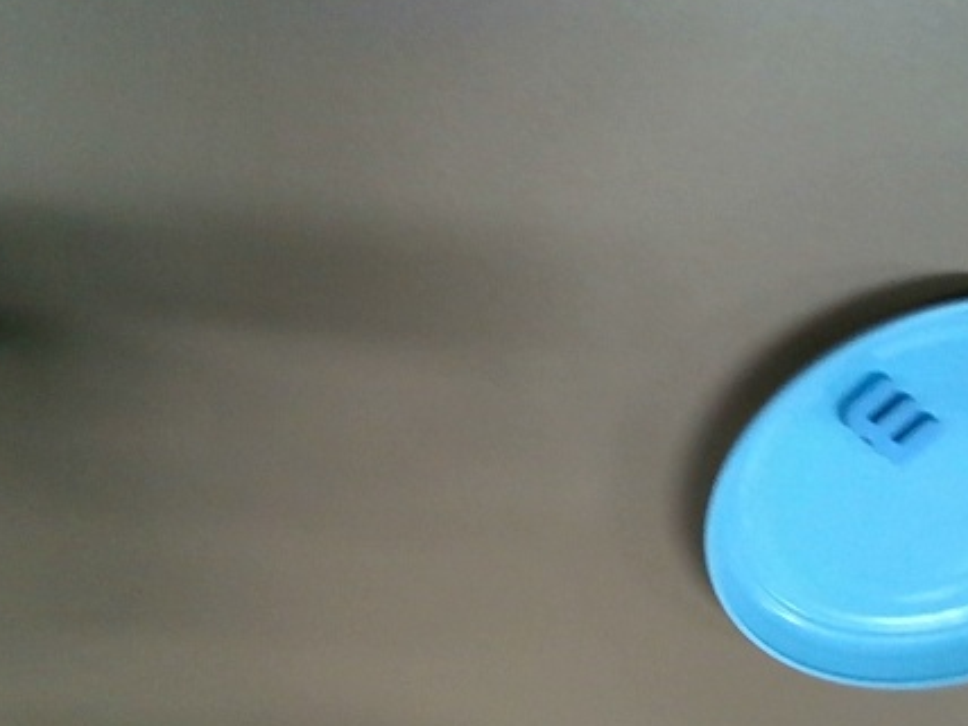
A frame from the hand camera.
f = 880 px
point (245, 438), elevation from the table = 0.0 inches.
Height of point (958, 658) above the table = 0.8 inches.
